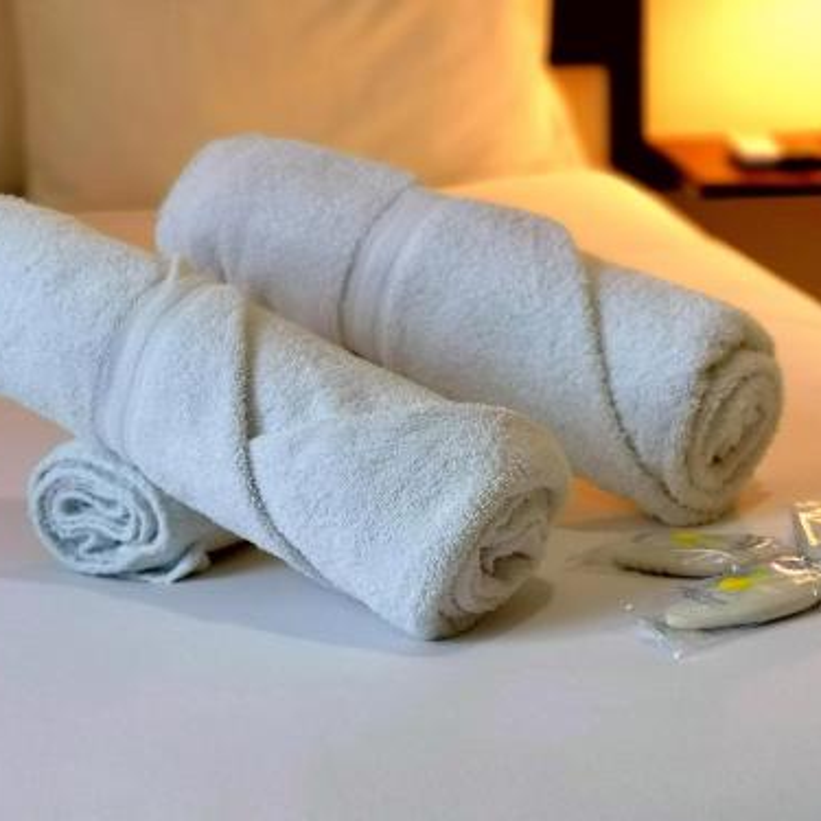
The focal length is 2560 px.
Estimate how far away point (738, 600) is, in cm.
112.6
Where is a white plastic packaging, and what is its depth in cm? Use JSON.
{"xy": [738, 603], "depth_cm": 112.5}
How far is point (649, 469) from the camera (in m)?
1.230
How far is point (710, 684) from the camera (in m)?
1.074
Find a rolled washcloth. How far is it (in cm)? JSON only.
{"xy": [491, 316], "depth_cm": 126.5}
